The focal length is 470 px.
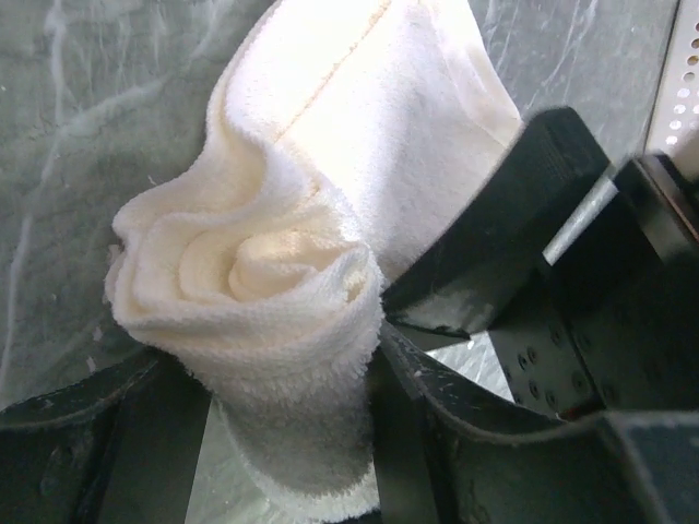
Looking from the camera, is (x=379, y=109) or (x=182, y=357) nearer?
(x=182, y=357)

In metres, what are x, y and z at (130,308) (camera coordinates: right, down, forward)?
(-0.049, 0.010, 0.100)

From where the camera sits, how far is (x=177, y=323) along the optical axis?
0.315 ft

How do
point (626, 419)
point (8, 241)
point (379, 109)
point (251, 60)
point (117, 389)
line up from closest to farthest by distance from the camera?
point (626, 419) → point (117, 389) → point (8, 241) → point (251, 60) → point (379, 109)

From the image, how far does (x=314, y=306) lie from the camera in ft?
0.329

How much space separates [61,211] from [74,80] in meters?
0.031

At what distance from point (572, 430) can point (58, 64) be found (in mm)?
120

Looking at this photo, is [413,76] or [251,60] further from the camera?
[413,76]

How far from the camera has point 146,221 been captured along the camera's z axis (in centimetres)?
11.6

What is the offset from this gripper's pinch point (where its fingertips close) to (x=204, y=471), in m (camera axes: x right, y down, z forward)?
(-0.031, 0.056, 0.015)

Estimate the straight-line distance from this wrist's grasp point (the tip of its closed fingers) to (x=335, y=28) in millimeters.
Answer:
95

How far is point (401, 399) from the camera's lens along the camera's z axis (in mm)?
86

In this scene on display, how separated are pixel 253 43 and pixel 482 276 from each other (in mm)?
95

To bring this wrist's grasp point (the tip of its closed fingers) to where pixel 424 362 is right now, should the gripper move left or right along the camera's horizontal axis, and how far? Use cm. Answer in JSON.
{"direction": "right", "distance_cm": 3.6}

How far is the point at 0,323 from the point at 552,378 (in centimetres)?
15.9

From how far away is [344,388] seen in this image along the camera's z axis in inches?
4.22

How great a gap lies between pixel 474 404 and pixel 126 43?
113mm

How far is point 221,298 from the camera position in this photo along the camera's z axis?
10.2cm

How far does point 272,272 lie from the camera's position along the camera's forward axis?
104mm

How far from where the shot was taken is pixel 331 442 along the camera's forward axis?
4.47 inches

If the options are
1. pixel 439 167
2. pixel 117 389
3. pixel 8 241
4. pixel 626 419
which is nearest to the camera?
pixel 626 419

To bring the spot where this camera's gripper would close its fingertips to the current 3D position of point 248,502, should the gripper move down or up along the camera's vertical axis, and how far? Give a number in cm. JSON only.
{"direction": "down", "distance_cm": 7.8}

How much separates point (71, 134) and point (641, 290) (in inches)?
5.53

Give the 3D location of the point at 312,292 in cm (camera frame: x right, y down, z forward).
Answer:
(-0.8, 0.6, 10.0)

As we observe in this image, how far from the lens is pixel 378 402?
0.340 ft

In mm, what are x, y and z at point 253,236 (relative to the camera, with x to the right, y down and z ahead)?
(-23, -6, 112)

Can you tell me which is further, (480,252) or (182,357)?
(480,252)
